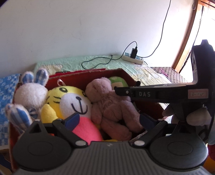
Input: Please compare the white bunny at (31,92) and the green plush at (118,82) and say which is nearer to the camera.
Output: the white bunny
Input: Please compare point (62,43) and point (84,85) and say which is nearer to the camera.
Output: point (84,85)
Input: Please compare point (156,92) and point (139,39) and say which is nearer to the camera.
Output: point (156,92)
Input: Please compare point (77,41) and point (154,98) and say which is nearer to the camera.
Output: point (154,98)
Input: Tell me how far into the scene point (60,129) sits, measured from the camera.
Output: 7.6 centimeters
